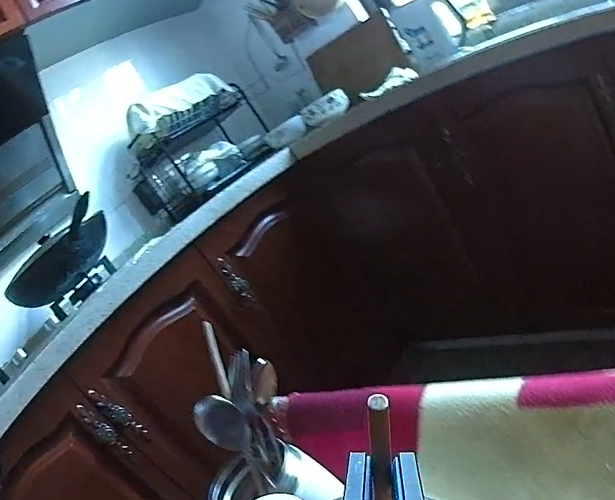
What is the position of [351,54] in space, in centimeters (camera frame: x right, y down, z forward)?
(13.6, -72.7, 151.4)

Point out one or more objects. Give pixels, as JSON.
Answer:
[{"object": "brown chopstick", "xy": [378, 441]}]

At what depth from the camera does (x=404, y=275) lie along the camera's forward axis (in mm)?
1236

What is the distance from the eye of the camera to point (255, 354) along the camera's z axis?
1.014 meters

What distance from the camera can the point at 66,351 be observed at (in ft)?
2.394

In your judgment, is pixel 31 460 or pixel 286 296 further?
pixel 286 296

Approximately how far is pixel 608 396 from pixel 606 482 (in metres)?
0.064

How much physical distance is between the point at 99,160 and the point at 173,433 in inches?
39.56

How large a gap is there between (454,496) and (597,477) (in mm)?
124

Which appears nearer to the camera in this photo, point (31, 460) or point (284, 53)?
point (31, 460)

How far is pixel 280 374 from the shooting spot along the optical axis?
104.7 centimetres

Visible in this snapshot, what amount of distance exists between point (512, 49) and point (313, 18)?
991 millimetres

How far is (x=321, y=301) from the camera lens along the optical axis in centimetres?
119.1

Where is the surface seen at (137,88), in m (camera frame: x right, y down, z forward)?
(-0.666, -0.654, 1.559)

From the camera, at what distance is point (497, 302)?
1098 mm

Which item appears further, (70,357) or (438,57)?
(438,57)

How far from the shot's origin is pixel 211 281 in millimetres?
986

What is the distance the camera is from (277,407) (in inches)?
20.92
